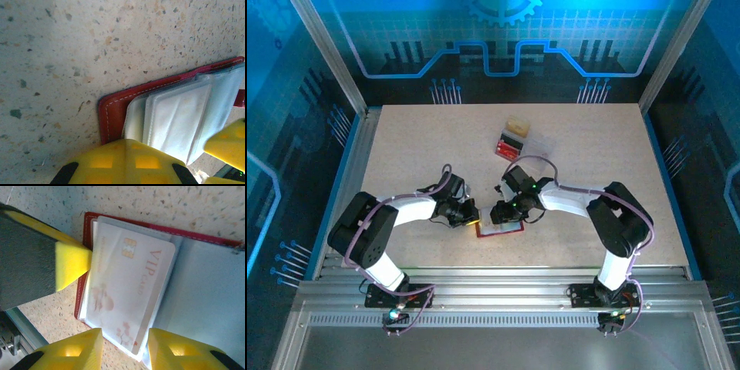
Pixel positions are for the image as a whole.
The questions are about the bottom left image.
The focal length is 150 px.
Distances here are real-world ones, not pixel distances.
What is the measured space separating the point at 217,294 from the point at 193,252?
2.5 centimetres

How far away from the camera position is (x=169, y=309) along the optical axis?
91 millimetres

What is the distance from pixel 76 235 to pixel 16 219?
5.6cm

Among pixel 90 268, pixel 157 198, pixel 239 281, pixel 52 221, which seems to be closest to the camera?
pixel 239 281

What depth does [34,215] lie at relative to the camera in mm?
166

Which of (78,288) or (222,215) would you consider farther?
(78,288)

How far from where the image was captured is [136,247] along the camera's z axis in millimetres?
91

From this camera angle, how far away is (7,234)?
77mm

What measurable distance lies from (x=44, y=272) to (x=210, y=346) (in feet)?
0.322

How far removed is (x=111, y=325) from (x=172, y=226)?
0.083 m

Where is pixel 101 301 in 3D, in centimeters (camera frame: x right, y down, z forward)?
(-1.7, 1.7, 11.8)

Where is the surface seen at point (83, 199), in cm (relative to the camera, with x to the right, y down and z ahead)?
(-3.3, -6.7, 12.3)

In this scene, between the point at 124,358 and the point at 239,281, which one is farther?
the point at 124,358

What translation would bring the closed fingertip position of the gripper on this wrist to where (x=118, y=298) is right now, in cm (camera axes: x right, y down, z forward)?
(-0.5, -2.1, 1.5)

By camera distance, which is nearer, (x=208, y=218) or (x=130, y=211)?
(x=208, y=218)

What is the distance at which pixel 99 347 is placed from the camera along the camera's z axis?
0.276 ft

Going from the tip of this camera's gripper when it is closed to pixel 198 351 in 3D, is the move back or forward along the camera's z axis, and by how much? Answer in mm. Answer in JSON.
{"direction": "back", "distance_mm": 30}

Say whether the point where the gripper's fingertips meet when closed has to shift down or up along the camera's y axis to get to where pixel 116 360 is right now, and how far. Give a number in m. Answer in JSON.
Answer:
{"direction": "down", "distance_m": 0.045}

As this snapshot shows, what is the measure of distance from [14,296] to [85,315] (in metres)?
0.061

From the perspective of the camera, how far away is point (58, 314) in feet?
0.607

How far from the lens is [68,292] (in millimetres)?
164

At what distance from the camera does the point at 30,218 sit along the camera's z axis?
110mm

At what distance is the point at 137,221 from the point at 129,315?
0.064 meters

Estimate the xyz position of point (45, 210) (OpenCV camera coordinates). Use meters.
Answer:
(-0.081, -0.072, 0.154)

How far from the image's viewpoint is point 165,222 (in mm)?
92

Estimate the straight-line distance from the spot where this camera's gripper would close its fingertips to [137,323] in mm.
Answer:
14

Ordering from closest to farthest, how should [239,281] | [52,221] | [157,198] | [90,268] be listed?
[239,281], [157,198], [90,268], [52,221]
